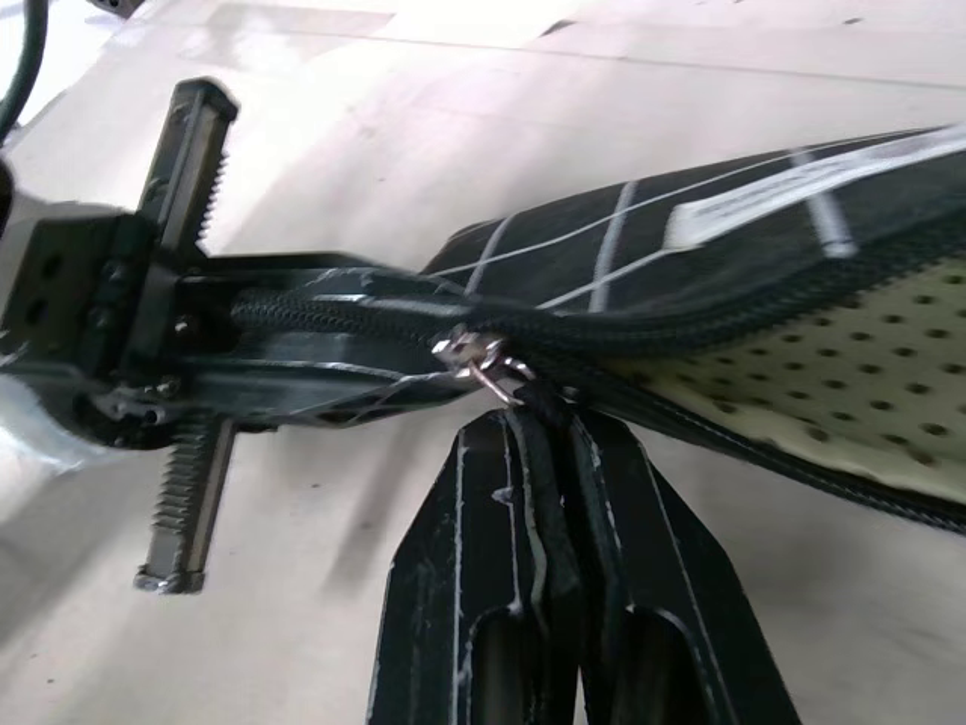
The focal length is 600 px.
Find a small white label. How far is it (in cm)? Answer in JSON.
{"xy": [696, 222], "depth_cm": 9.8}
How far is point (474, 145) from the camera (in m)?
0.235
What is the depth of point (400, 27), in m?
0.298
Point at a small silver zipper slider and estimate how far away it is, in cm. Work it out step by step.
Pixel: (474, 355)
Endpoints: (443, 340), (519, 379)
Size in pixels = sqrt((519 - 443)^2 + (379 - 340)^2) = 85 px
Real size ≈ 1.3 cm
Distance = focal length * real size / size in pixels = 600 * 1.3 / 85 = 9.2 cm
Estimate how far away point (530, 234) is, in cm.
13.7
